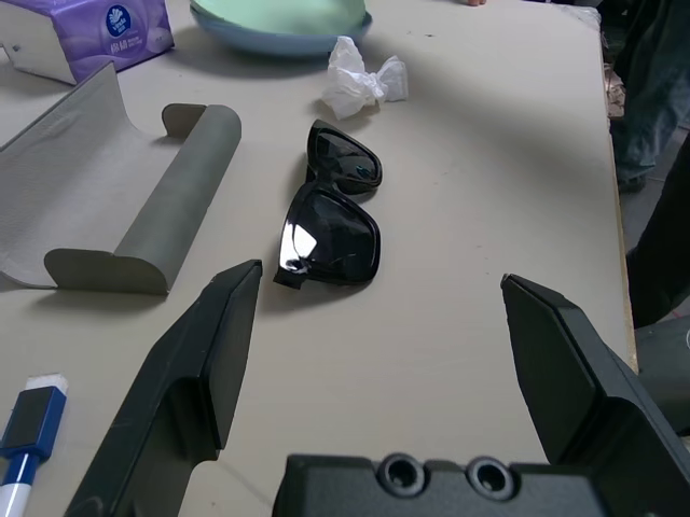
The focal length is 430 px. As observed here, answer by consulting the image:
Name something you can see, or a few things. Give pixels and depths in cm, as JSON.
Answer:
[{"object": "sunglasses", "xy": [329, 210], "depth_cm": 23.6}]

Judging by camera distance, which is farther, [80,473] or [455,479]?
[80,473]

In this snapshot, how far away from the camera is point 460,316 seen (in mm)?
214

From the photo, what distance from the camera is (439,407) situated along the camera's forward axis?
0.181m

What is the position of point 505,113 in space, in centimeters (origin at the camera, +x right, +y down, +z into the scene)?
(13.9, -12.9, 36.7)

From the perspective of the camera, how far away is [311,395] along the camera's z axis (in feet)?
0.597

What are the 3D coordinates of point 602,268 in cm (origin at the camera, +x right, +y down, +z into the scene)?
(14.6, 0.4, 23.9)

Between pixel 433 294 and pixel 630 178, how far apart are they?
153.1 cm

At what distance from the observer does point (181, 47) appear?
451 millimetres

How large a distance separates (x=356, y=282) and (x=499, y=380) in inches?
3.23

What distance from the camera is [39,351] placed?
190 millimetres

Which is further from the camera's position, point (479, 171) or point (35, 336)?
point (479, 171)

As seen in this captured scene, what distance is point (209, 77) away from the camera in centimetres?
40.3

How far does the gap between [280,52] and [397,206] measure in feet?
0.726

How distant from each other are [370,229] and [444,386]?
0.310 feet

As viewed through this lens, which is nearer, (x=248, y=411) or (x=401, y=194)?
(x=248, y=411)

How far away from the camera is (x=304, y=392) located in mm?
183

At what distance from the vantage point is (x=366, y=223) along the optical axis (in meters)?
0.242
